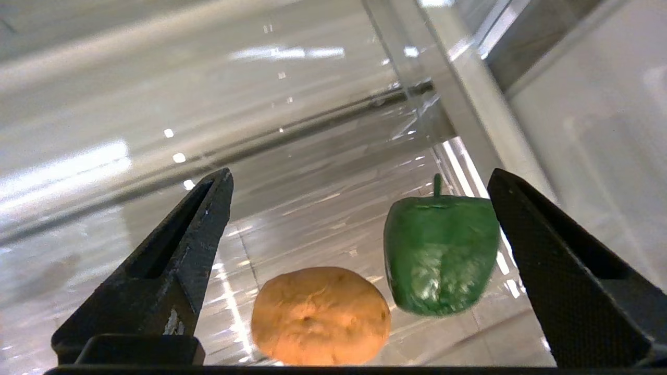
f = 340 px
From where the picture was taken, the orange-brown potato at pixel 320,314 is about 19.9 cm away.
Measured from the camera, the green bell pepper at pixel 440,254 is 20.2 cm away.
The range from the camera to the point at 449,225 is 20.7 cm.
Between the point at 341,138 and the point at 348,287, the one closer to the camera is the point at 348,287.
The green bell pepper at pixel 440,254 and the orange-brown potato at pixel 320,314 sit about 8.0 cm from each other.
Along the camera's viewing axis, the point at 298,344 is 19.8 cm out.
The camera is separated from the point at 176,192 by 32.8 cm.
